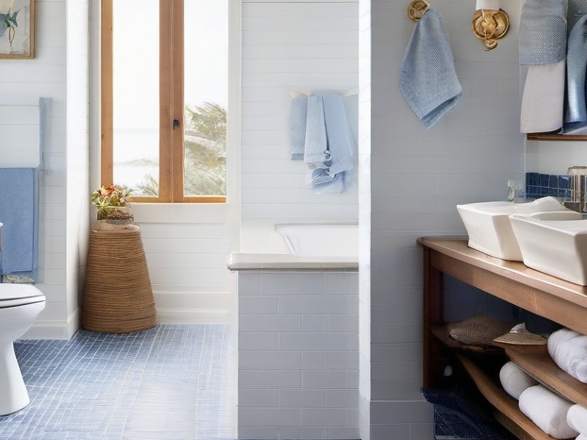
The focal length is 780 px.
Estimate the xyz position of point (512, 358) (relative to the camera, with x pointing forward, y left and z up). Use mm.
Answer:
(2444, -662, -417)

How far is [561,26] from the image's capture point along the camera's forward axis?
2666mm

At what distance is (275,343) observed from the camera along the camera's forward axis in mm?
3023

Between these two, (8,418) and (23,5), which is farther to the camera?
(23,5)

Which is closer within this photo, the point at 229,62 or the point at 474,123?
the point at 474,123

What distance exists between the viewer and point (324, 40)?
4793 mm

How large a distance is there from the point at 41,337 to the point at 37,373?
2.32 feet

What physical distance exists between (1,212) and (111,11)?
148 centimetres

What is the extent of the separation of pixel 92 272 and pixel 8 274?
1.61 feet

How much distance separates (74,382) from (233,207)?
161 cm

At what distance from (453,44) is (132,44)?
259 centimetres

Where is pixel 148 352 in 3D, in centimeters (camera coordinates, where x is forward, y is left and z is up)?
(424, 78, -72)

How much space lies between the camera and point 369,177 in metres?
2.97

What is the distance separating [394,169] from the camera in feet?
9.73

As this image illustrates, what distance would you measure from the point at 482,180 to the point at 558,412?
104 cm

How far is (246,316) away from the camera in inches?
118

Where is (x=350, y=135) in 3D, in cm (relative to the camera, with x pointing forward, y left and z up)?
(478, -35, 52)

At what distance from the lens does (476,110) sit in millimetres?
2990

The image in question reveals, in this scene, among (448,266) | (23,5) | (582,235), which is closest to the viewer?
(582,235)

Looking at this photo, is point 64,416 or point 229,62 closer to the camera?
point 64,416

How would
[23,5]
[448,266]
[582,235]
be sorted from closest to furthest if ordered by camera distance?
[582,235]
[448,266]
[23,5]

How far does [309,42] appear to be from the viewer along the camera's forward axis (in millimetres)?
4776

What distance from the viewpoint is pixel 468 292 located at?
304 cm
